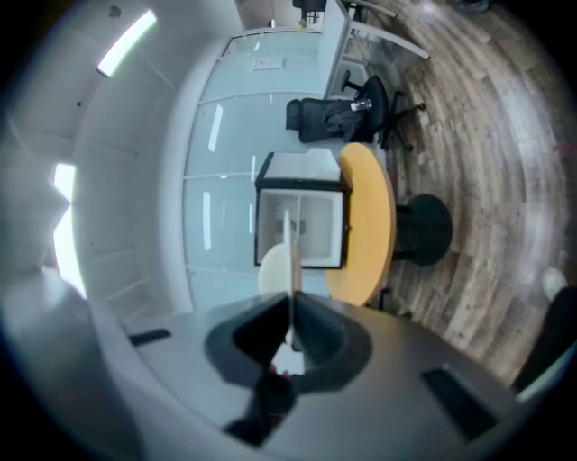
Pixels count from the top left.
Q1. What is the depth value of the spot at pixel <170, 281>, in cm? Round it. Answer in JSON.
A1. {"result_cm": 143}

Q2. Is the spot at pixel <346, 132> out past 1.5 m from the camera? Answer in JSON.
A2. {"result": false}

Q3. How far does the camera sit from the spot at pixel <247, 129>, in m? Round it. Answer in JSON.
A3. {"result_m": 1.23}

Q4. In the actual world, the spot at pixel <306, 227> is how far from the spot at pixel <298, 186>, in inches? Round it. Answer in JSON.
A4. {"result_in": 12}

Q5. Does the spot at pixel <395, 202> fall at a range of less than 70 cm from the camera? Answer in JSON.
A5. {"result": false}

